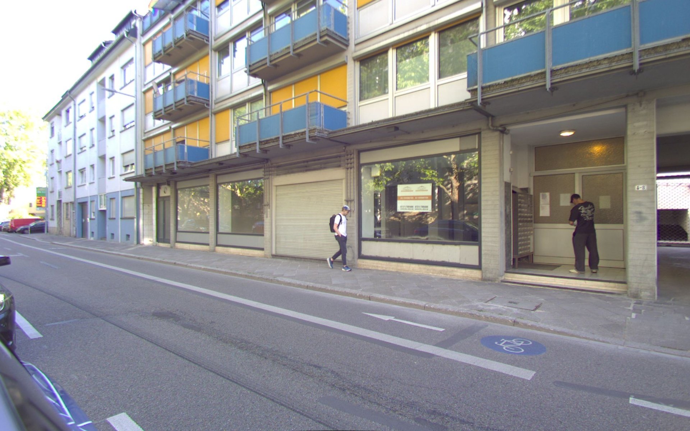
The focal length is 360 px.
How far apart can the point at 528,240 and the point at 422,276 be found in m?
3.12

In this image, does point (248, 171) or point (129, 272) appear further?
point (248, 171)

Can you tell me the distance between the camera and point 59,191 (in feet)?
120

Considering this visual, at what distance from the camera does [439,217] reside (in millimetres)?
14356

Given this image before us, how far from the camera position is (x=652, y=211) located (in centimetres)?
610

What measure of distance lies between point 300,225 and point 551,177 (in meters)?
7.49

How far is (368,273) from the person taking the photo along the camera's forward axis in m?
9.50

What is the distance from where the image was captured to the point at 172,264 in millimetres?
13095

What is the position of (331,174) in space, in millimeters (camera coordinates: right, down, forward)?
(-263, -1211, 11165)

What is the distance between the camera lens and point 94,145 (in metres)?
27.8

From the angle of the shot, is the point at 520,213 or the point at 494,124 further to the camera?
the point at 520,213

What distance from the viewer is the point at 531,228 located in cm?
952

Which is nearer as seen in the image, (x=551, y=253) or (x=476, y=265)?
(x=476, y=265)

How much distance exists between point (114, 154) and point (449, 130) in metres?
24.1

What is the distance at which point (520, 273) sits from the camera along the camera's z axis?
304 inches

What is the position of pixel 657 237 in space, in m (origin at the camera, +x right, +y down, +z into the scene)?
(5.36, 0.38, 6.06)

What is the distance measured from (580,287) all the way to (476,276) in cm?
197

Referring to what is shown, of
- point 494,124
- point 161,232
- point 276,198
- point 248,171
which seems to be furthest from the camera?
point 161,232

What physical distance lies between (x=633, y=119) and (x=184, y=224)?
1832 cm

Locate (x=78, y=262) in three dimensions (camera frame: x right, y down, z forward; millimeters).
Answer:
(-10441, 1863, 14357)

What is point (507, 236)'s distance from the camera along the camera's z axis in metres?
7.94

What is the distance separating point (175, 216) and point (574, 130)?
17264mm

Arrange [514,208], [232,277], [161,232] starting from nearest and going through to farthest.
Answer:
1. [514,208]
2. [232,277]
3. [161,232]
